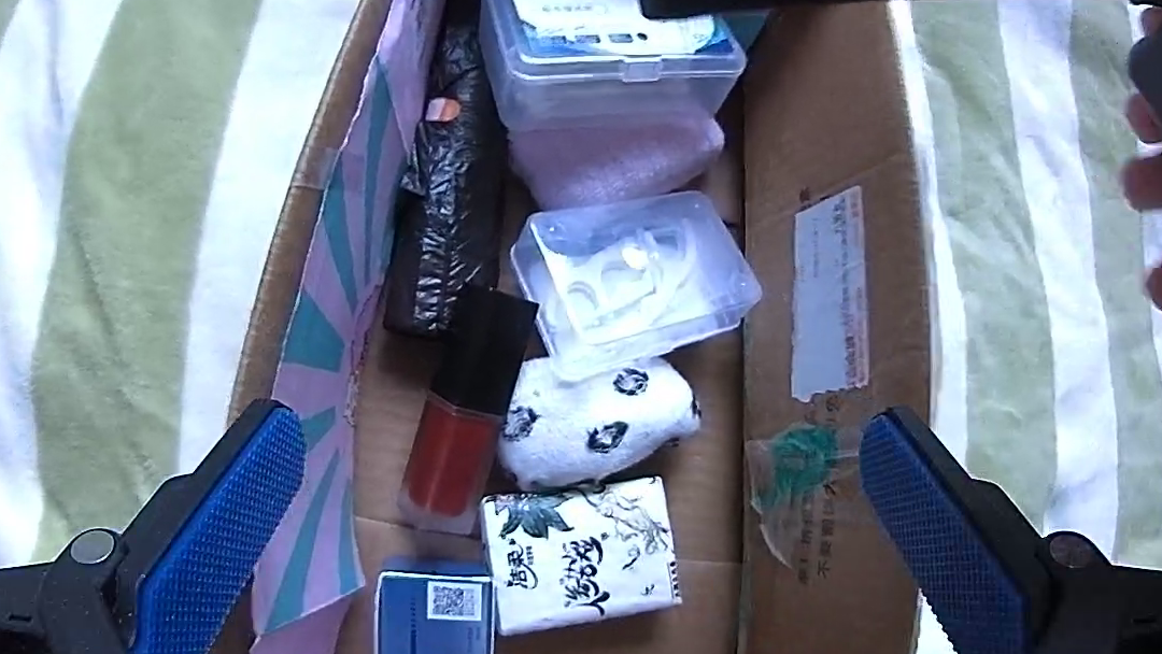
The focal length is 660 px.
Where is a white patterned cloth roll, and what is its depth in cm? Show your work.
Location: (596, 424)
Edges: (599, 375), (599, 481)
Apparent size = 481 - 375 = 106 px
Physical size ≈ 3.5 cm
Distance = focal length · physical size / apparent size = 660 · 3.5 / 106 = 21.8 cm
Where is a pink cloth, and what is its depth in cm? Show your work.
Location: (618, 166)
Edges: (515, 172), (723, 143)
Apparent size = √((723 - 515)² + (172 - 143)²) = 210 px
Physical size ≈ 8.3 cm
Distance = focal length · physical size / apparent size = 660 · 8.3 / 210 = 26.1 cm
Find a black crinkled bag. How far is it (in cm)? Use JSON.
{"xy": [451, 198], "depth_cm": 23.1}
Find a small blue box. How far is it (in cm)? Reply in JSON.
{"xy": [437, 623], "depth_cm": 16.6}
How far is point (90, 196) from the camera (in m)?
0.223
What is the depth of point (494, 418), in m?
0.203
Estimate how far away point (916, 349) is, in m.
0.169
